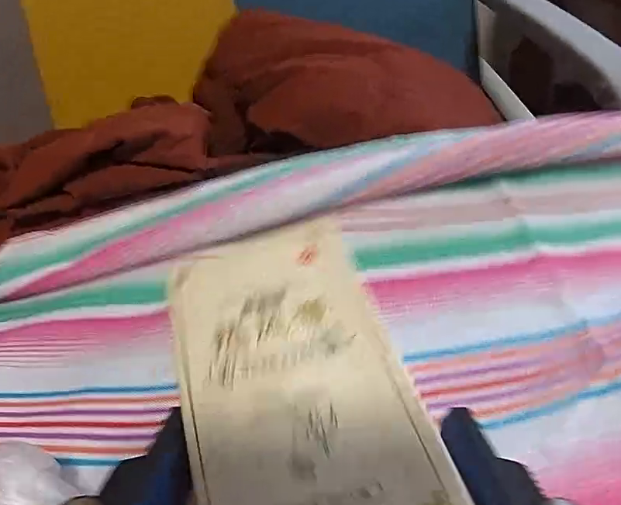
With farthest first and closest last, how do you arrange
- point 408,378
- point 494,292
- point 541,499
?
1. point 494,292
2. point 408,378
3. point 541,499

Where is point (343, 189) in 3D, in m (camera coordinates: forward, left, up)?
(0.213, -0.015, 0.028)

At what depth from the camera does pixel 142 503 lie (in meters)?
0.076

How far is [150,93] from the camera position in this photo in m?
0.741

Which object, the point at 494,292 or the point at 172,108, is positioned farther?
the point at 172,108

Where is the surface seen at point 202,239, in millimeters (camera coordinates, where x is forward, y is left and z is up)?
(217, 50, 6)

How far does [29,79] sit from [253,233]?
2.542 feet

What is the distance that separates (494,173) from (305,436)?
6.72 inches

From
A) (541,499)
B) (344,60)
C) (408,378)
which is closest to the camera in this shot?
(541,499)

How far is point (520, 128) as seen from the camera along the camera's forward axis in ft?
0.698

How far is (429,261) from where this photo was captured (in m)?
0.189

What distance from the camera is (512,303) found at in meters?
0.165

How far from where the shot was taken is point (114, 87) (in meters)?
0.734

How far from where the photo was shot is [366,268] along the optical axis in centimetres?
19.2

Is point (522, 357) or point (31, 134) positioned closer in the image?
point (522, 357)

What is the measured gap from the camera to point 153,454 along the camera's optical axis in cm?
9.1

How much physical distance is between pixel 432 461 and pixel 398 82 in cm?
37.4

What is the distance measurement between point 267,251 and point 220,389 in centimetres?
4.6

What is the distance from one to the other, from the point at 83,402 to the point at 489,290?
163 millimetres

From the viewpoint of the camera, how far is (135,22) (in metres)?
0.678

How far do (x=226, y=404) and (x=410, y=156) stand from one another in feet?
0.497

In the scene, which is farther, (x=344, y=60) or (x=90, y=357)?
(x=344, y=60)

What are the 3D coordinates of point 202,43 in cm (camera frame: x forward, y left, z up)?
(69.7, 17.2, 33.6)
